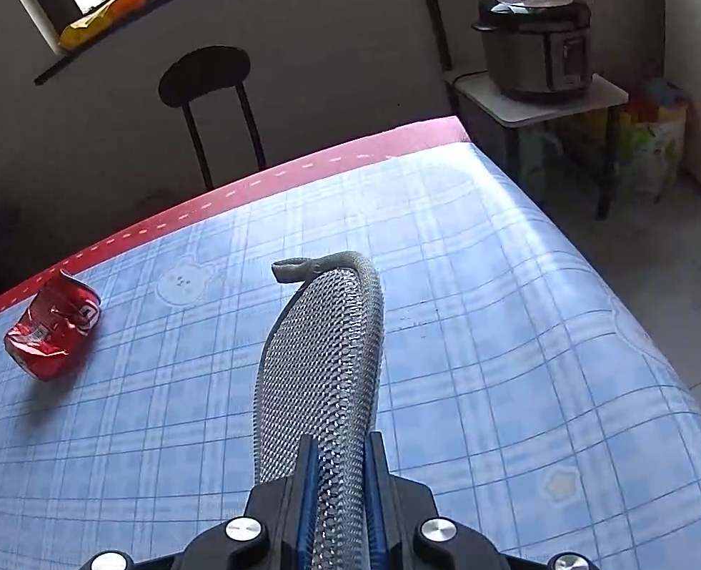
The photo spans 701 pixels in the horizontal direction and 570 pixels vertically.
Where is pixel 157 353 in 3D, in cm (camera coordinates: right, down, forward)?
(-14.5, 4.9, 30.5)

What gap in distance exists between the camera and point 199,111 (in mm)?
1086

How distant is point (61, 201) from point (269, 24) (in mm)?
803

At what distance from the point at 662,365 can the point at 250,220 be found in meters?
0.328

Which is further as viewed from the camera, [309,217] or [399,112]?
[399,112]

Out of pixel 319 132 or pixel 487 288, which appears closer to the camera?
pixel 487 288

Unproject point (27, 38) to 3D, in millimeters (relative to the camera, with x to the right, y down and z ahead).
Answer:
(-827, -682, 783)

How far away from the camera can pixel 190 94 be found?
911 mm

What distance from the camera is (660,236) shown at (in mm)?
1073

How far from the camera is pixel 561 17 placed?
727mm

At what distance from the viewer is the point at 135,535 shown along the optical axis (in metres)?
0.212

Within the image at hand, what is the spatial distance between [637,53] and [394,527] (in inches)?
67.38

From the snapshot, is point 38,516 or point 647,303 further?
point 647,303

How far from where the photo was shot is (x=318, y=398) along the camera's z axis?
12.6 cm

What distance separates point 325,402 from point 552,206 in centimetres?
133.6

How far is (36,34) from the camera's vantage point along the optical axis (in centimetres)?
78.8

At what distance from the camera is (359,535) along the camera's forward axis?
0.102 meters
